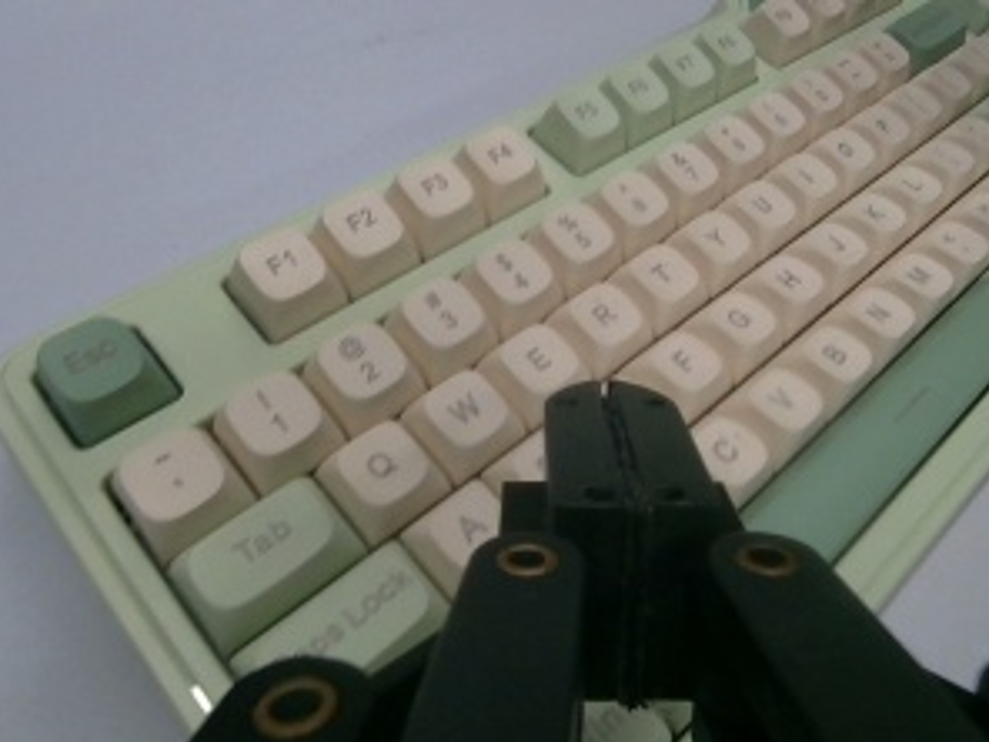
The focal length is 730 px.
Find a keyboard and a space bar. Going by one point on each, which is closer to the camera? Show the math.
Keyboard: at (820, 225), depth ≈ 18.0 cm
Space bar: at (840, 479), depth ≈ 14.1 cm
Depths: 14.1 < 18.0
Answer: space bar
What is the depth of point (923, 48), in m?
0.223
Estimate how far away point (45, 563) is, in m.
0.144
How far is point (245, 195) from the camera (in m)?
0.206
